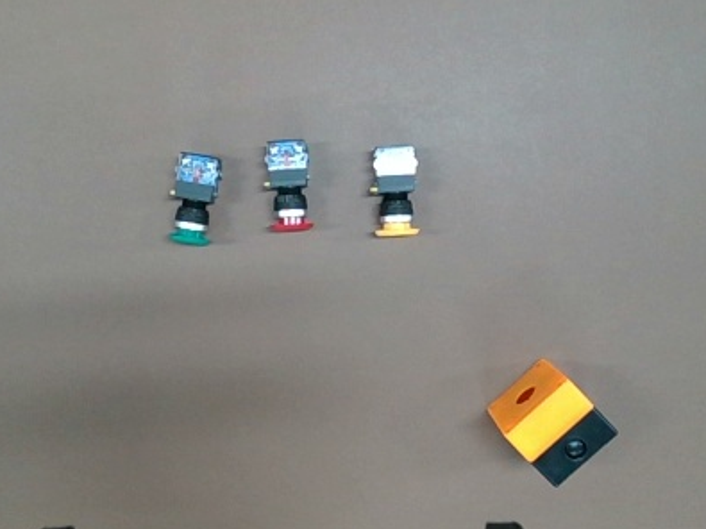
### distance from camera to the spot at (329, 251), in mm? Roughly is fine. Digits only.
628

### Distance between the spot at (88, 447) and the spot at (681, 317) please
In mm, please. Roughly is fine. Digits only.
568

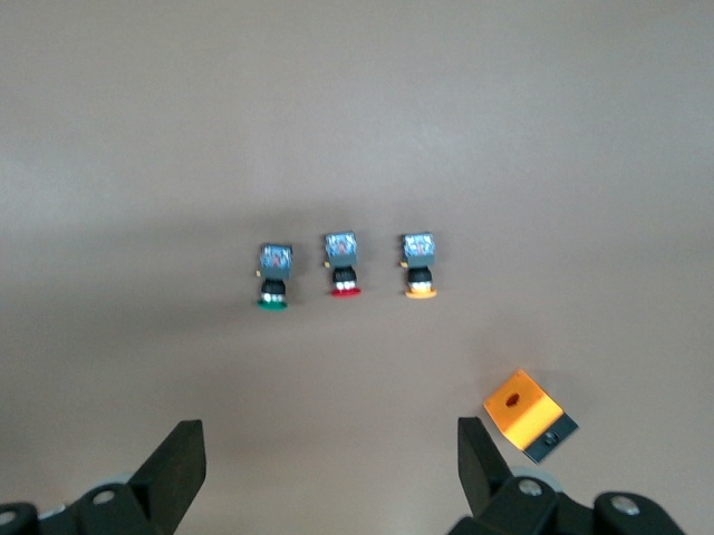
### distance from camera to the spot at (25, 451), in mm? Roughly is fine. Digits only.
563

### Distance between the spot at (231, 97) and the spot at (94, 254) please
In mm, please. Roughly is fine. Digits only.
251

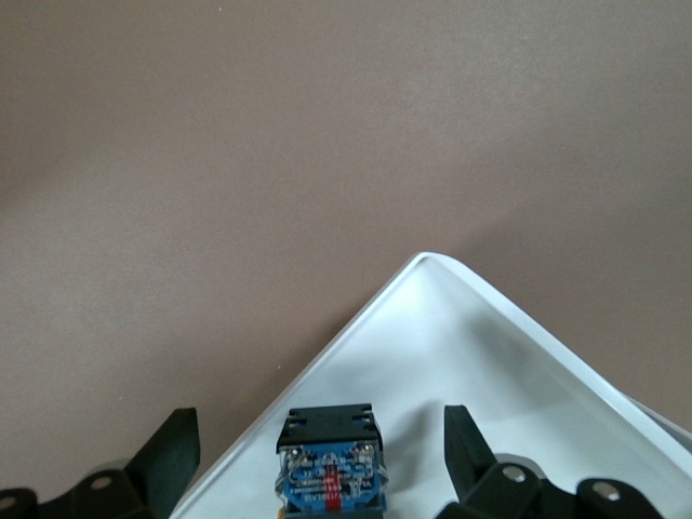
### distance from camera to the spot at (282, 451), in mm? Roughly is fine. Digits only.
139

### Distance between the spot at (282, 451) and the spot at (103, 345) please
In mm, please. Roughly is fine. Digits only.
162

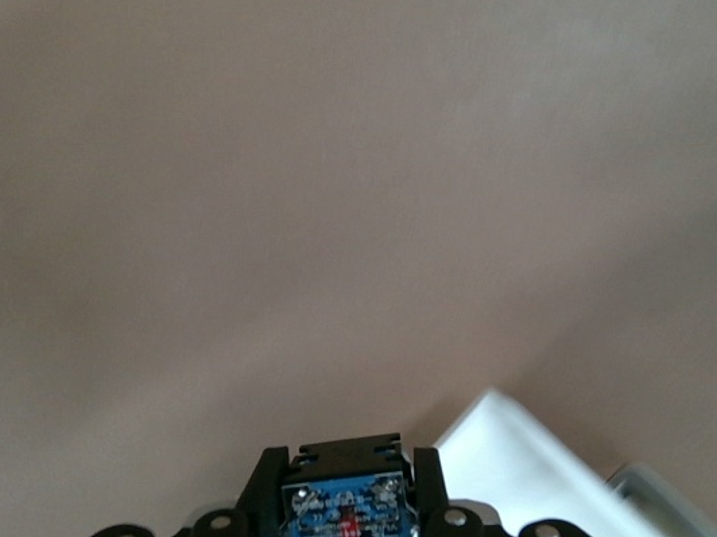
### distance from camera to the spot at (138, 27), in mm? Roughly is fine. Digits only.
329

### Distance between the spot at (698, 241) and the spot at (38, 46) please
In mm, please. Roughly is fine. Digits only.
424

